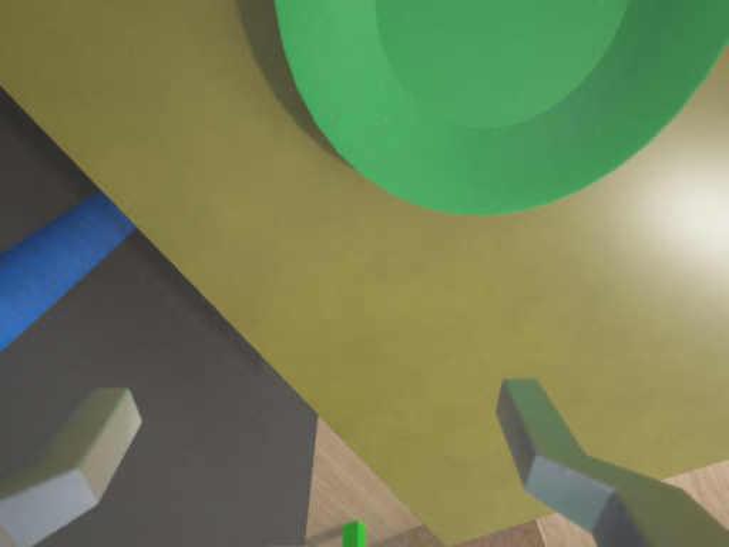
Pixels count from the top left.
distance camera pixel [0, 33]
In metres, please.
0.237 metres
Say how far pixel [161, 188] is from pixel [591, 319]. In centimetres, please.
34.5 centimetres
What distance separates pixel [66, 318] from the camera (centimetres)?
47.6 centimetres
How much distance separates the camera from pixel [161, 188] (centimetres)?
28.4 centimetres
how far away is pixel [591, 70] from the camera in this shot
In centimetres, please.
24.6 centimetres
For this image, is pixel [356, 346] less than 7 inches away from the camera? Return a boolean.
false
